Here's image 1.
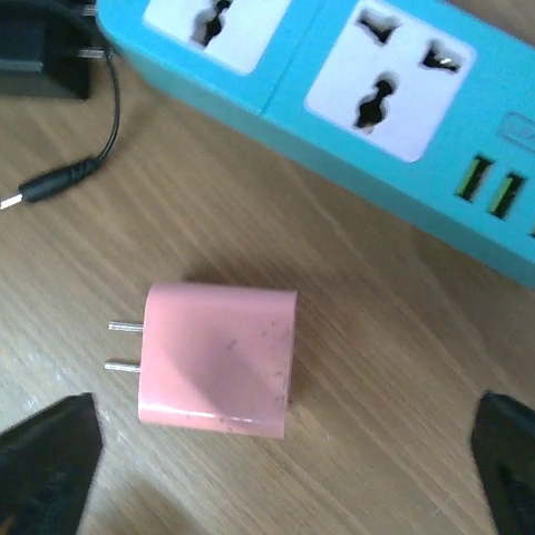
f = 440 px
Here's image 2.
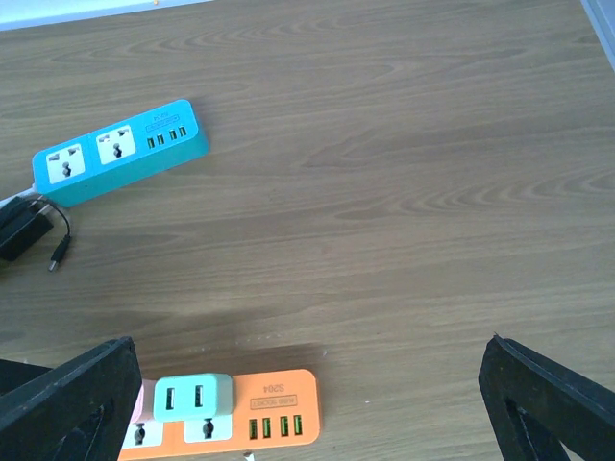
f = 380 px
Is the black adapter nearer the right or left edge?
left
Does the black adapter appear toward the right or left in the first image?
left
